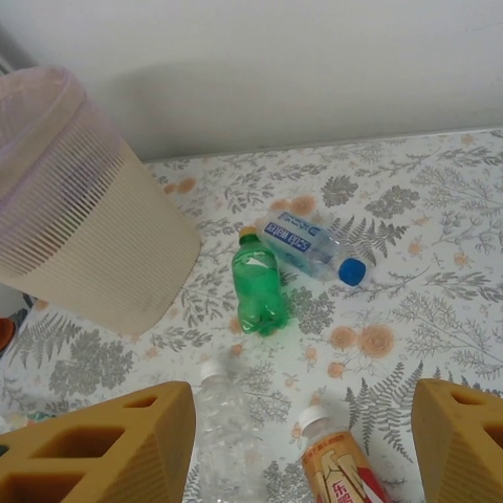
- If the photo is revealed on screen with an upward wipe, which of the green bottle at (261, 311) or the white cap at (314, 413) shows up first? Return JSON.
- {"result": "the white cap"}
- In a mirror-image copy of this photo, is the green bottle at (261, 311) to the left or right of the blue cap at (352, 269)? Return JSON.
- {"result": "right"}
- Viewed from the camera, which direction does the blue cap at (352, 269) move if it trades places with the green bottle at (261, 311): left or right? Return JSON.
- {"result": "left"}
